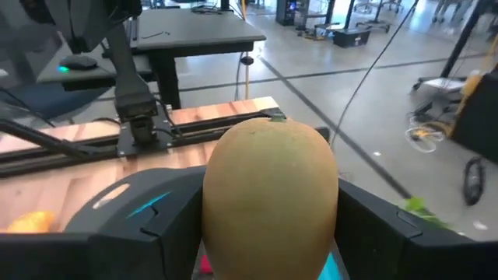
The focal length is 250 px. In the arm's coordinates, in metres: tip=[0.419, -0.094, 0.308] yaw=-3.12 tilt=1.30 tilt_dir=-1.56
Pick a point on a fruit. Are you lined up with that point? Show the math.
Fruit: at (270, 204)
Going straight down, the gripper lands at: (271, 183)
Offset right in the image ≈ -0.004 m
Offset up in the image ≈ -0.026 m
Image right, in the arm's axes = (cos(yaw), sin(yaw)) = (cos(-3.12), sin(-3.12)) = (-1.000, -0.022)
Image up, in the arm's axes = (-sin(yaw), cos(yaw)) = (0.022, -1.000)
Move = offset right · image right + offset up · image up = -0.004 · (-1.000, -0.022) + (-0.026) · (0.022, -1.000) = (0.003, 0.026) m
Target = tip + move = (0.419, -0.094) + (0.003, 0.026) = (0.422, -0.068) m
Length of the move = √(0.003² + 0.026²) = 0.026 m
Lined up (within 0.02 m)? 0.026 ≥ 0.02, so no
